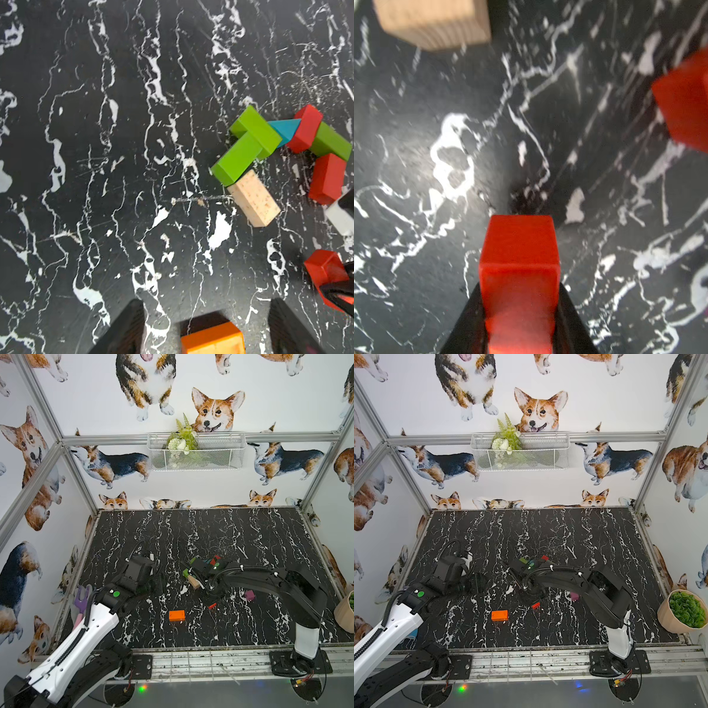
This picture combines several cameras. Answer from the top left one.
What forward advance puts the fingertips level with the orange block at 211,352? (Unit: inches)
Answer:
2.4 in
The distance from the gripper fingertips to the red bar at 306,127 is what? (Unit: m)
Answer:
0.279 m
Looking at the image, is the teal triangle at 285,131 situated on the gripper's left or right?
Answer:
Right
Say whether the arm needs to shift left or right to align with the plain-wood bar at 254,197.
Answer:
Right
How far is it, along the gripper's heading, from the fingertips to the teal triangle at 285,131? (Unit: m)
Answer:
0.229 m
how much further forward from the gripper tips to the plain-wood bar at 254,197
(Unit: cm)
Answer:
16.6 cm
